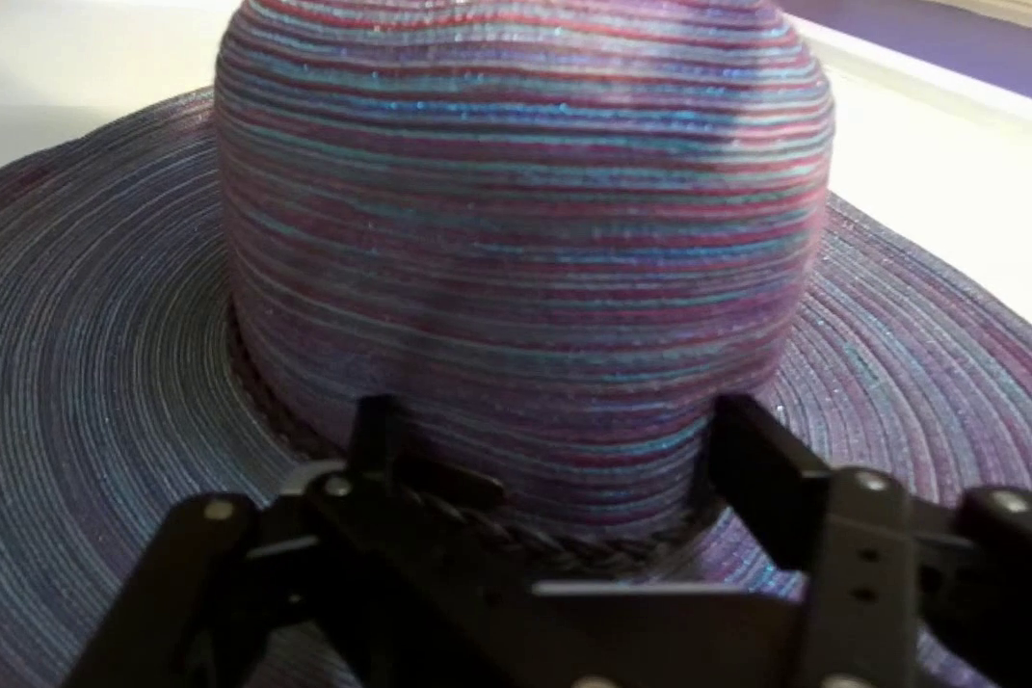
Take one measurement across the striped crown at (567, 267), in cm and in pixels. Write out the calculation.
True size ≈ 12.8 cm
Edges: (231, 267), (807, 267)
Apparent size = 807 - 231 = 576 px
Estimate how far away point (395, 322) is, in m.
0.149
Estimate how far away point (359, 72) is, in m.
0.134
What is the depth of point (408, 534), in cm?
9.8
